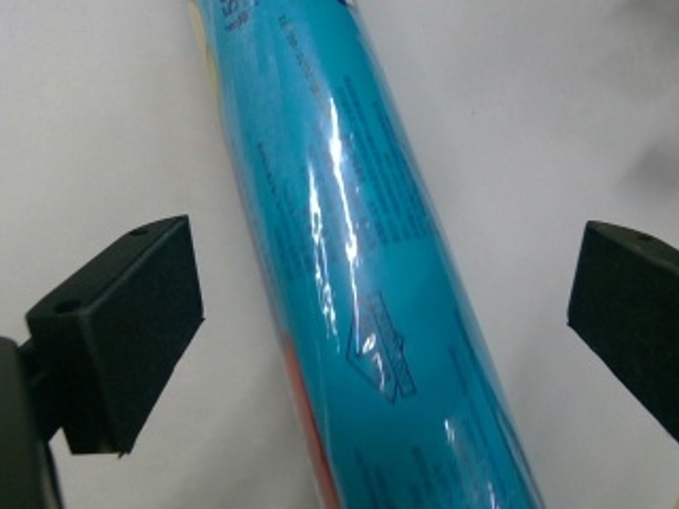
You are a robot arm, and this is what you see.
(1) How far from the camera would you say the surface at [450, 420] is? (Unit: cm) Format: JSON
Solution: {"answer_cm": 10.6}
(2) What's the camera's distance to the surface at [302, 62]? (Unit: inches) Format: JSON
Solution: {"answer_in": 5.0}
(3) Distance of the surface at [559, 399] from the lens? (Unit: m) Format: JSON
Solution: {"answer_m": 0.164}
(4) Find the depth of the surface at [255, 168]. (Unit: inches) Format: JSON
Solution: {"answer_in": 5.1}
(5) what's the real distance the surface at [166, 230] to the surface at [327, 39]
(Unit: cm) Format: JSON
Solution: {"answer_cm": 7.7}
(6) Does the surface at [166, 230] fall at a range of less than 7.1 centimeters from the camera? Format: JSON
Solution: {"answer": false}
